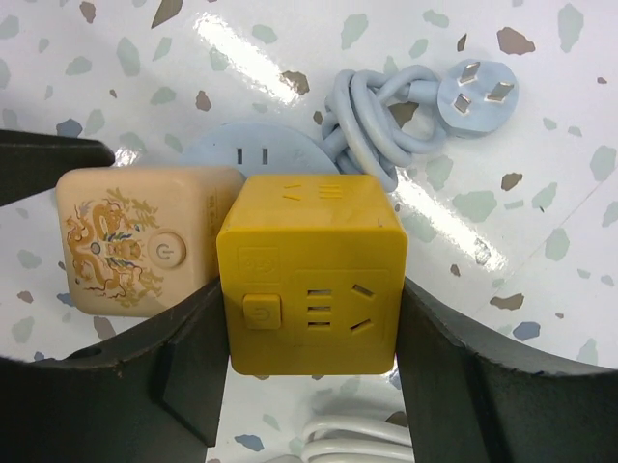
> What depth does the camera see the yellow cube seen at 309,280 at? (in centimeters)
approximately 12.1 cm
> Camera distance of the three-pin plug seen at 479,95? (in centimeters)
approximately 19.2 cm
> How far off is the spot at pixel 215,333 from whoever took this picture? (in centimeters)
approximately 11.6 cm
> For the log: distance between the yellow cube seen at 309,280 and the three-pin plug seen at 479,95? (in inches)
approximately 5.5 in
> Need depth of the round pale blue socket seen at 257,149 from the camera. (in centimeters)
approximately 18.9 cm
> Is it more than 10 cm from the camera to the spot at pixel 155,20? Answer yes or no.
yes
